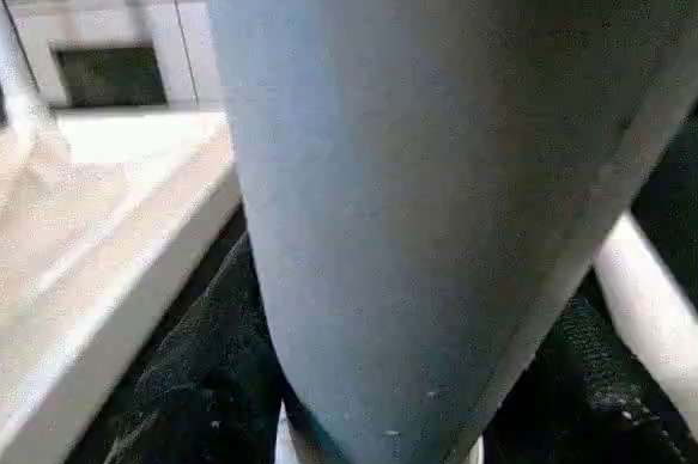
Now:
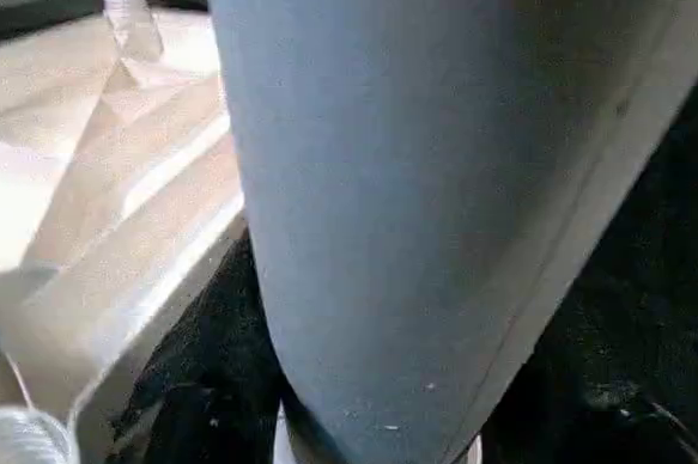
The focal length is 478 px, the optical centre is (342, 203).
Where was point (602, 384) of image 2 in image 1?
on the gripper
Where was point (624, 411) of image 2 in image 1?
on the gripper
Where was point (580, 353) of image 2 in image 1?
on the gripper
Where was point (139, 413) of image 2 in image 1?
on the gripper
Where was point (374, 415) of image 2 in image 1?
on the gripper
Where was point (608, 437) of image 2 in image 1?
on the gripper
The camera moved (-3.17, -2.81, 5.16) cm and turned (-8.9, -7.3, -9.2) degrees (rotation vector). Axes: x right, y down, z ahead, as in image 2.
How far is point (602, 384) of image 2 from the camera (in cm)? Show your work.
Match in image 1: it moves with the camera, so can't triangulate
Estimated depth ≈ 7.0 cm
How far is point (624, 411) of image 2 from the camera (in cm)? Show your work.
Match in image 1: it moves with the camera, so can't triangulate
Estimated depth ≈ 6.6 cm
